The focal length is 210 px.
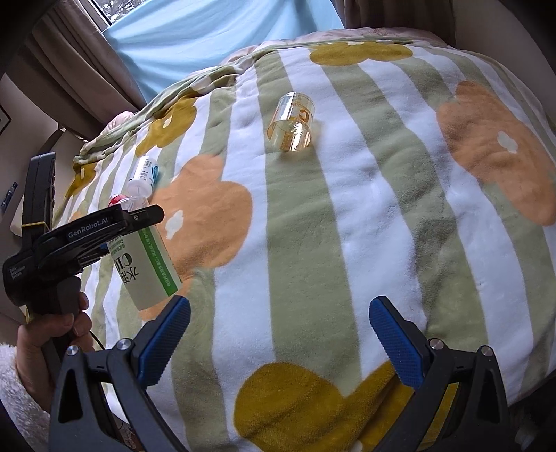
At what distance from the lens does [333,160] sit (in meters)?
0.258

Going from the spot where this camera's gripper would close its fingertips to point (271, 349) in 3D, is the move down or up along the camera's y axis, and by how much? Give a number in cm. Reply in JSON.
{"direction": "down", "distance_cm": 6.8}

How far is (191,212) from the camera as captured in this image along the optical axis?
0.303 meters

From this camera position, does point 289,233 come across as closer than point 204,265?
Yes

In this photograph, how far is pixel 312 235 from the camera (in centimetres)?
21.6

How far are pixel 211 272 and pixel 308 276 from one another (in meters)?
0.116

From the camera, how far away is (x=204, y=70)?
58.7 cm

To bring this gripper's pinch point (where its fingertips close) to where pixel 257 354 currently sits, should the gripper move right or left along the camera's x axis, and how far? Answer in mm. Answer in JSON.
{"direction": "left", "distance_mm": 21}

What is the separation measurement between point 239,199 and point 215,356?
0.194m

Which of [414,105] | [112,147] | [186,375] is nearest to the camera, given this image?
[186,375]

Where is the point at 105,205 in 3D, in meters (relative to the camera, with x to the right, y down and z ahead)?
(-0.505, -0.089, 0.468)

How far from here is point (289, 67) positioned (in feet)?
1.230

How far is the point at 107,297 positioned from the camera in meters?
0.302

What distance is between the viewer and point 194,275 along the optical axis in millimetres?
252

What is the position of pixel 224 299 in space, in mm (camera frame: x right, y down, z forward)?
(-59, 70, 222)

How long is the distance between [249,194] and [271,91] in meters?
0.261

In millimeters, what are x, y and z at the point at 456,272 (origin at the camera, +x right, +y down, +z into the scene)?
(175, 36, 154)

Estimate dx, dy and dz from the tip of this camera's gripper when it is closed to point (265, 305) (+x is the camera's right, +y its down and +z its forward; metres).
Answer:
(-0.013, 0.031, 0.072)

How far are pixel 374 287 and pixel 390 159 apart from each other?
6.39 inches

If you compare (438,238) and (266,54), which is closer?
(438,238)

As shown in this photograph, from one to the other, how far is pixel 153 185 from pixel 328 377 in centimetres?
44.6

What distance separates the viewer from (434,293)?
0.154 metres

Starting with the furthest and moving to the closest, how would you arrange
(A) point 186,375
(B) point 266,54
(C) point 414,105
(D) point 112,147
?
(D) point 112,147 → (B) point 266,54 → (C) point 414,105 → (A) point 186,375

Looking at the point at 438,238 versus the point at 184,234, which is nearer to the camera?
the point at 438,238

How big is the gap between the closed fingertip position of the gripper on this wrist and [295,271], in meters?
0.078

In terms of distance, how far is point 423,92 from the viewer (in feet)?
0.779

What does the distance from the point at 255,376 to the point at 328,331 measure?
8.3cm
